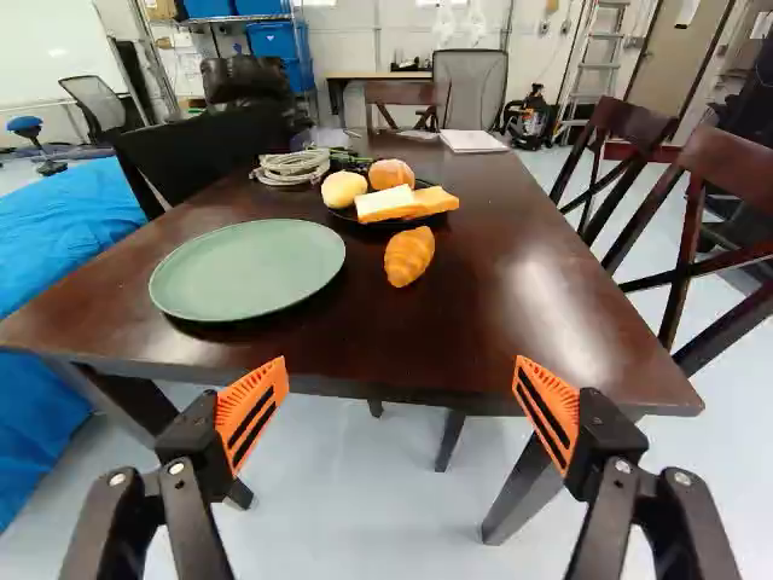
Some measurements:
Depth check: which is nearer the camera, the green plate at 248,270 or the wooden chairs at 622,127?
=> the green plate
What distance is there between the croissant at 410,256 and the wooden chairs at 622,127?
=> 821 mm
Tell me the width of the croissant at 410,256 in the real world.
=> 79 mm
